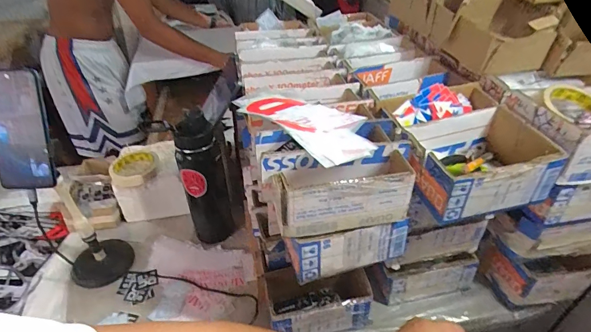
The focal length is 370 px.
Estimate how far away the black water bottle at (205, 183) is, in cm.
69.3
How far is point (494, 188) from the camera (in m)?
0.455
